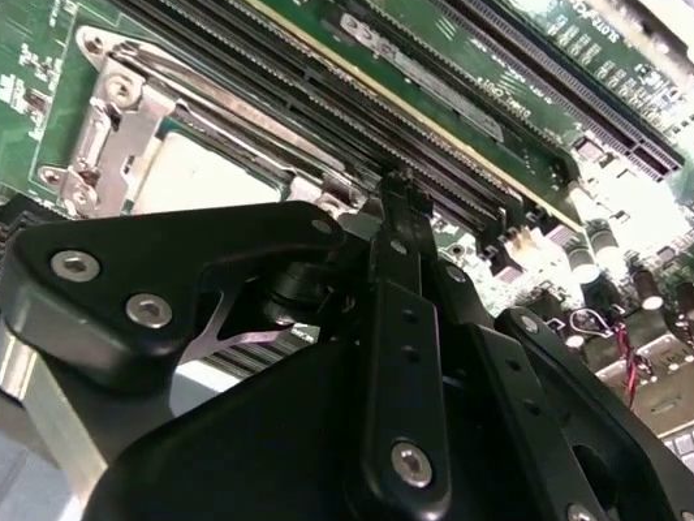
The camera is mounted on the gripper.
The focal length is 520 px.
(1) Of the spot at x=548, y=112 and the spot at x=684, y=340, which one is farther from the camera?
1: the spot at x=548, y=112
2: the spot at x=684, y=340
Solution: 2
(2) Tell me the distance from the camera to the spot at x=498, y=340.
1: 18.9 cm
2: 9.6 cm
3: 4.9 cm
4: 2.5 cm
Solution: 2
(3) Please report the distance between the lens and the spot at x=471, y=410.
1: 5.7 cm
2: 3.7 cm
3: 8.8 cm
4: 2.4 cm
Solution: 3
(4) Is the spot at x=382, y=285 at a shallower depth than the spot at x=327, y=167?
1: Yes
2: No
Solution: 1
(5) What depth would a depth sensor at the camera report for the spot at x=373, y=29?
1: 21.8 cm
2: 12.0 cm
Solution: 2
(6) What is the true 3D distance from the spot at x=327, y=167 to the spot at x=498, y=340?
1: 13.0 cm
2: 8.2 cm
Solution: 2
